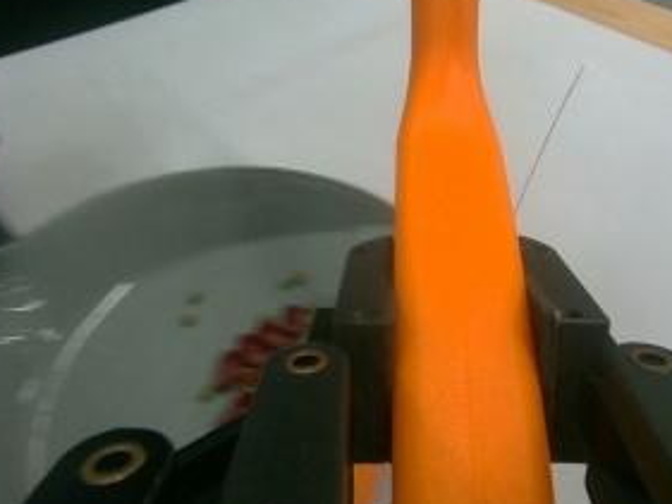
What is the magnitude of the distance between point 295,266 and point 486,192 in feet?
0.465

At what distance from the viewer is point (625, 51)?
314mm

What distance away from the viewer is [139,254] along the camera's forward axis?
0.244 meters

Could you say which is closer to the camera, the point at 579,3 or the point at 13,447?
the point at 13,447

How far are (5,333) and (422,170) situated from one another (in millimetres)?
198

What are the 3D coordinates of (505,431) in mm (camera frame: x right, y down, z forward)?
(24, 25, 71)

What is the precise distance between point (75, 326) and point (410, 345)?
18.4cm

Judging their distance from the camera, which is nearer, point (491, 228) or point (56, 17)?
point (491, 228)

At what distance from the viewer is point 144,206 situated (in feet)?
0.749

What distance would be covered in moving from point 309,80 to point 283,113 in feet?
0.120

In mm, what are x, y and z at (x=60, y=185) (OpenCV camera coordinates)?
(-140, -35, 287)

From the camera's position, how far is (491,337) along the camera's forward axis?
3.12 inches

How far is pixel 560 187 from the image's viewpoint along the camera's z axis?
23.9 cm

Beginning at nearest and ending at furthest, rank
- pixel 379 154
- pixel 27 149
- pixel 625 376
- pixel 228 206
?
pixel 625 376 < pixel 228 206 < pixel 379 154 < pixel 27 149

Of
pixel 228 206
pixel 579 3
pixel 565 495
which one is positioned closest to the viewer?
pixel 565 495

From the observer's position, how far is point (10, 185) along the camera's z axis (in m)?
0.291

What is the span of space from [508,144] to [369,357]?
219 millimetres

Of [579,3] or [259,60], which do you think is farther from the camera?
[579,3]

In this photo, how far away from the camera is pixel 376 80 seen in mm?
320

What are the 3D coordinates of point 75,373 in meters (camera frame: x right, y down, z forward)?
(-0.097, 0.046, 0.208)

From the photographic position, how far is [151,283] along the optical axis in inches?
9.19

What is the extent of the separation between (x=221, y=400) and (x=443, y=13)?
0.481 ft

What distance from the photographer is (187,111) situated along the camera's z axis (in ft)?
1.049
